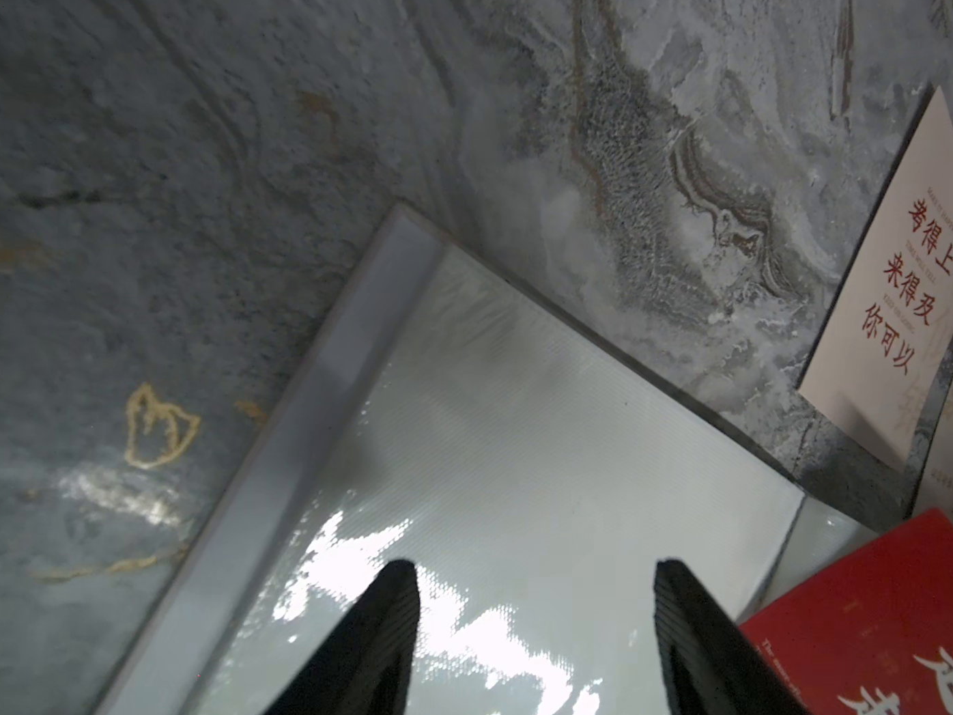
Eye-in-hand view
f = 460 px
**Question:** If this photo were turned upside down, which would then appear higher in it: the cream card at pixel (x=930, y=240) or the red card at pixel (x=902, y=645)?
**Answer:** the red card

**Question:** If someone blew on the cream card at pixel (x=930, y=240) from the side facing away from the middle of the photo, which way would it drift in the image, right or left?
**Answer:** left

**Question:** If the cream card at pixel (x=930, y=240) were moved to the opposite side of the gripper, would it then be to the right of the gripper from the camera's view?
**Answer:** no

